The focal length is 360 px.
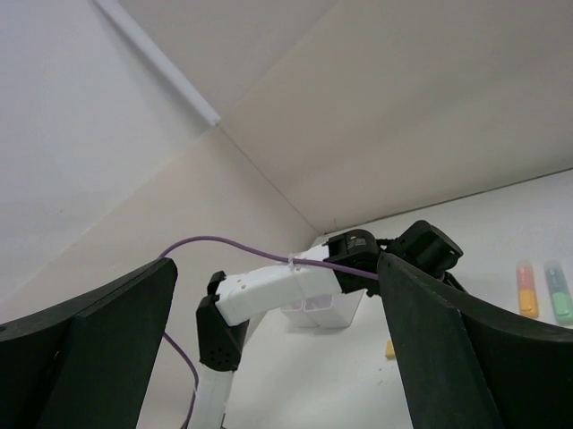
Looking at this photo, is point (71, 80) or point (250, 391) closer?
point (250, 391)

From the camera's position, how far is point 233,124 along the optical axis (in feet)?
3.939

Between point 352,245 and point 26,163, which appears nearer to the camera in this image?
point 352,245

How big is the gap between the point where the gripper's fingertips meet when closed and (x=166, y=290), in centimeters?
4.5

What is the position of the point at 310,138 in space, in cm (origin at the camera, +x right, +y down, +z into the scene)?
(6.6, -23.5, 106.5)

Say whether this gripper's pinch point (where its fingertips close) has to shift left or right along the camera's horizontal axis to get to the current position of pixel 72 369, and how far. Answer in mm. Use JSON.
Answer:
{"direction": "left", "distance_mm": 44}

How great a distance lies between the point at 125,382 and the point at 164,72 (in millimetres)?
1249

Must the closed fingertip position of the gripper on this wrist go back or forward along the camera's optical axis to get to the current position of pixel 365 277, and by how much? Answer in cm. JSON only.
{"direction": "forward", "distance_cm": 31.6}

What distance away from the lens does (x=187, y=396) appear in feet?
3.181

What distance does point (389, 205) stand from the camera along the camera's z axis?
1.086 m

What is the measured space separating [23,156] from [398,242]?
927 mm

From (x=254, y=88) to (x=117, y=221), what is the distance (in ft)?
1.789

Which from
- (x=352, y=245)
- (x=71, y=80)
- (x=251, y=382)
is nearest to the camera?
(x=352, y=245)

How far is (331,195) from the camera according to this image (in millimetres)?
1196

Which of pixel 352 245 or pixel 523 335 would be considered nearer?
pixel 523 335

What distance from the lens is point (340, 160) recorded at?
1063 millimetres

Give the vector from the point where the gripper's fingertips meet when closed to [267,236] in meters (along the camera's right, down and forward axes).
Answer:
(-0.069, 0.049, 1.101)

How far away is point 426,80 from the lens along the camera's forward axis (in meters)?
0.767

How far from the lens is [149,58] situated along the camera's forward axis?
3.793ft

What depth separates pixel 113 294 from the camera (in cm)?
9.9

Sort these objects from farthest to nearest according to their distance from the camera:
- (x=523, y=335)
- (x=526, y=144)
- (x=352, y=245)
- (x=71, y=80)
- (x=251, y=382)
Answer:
1. (x=71, y=80)
2. (x=251, y=382)
3. (x=526, y=144)
4. (x=352, y=245)
5. (x=523, y=335)

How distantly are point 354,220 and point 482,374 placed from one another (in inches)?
46.05

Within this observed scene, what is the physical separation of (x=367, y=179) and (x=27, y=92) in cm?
95.9

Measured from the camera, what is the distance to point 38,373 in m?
0.069

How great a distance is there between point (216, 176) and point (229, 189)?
6.4cm

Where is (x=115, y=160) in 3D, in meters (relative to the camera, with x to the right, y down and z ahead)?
(-0.498, -0.163, 1.011)

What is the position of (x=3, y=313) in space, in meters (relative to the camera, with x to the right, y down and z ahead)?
(-0.637, 0.215, 0.781)
